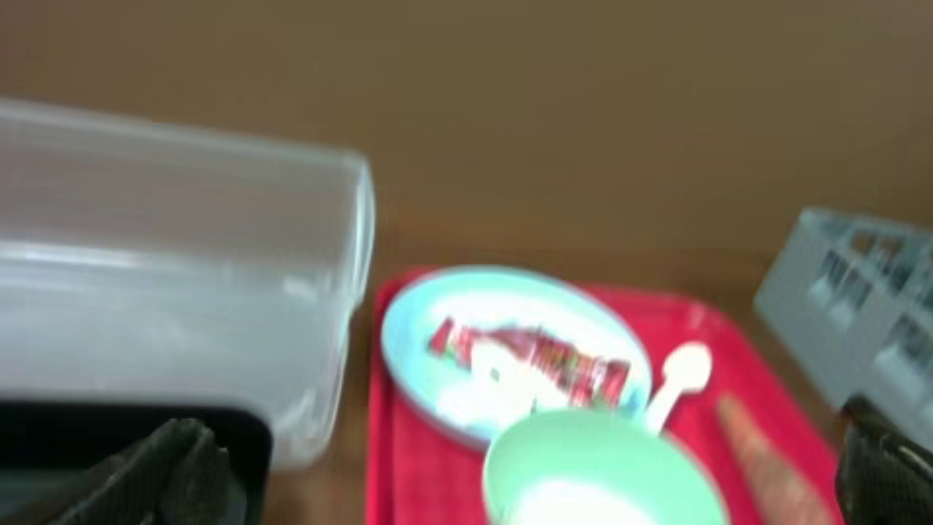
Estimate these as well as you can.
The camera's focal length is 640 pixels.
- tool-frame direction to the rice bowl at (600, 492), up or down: down
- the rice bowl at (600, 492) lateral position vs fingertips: right: 3.8 cm
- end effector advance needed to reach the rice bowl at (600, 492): 17.8 cm
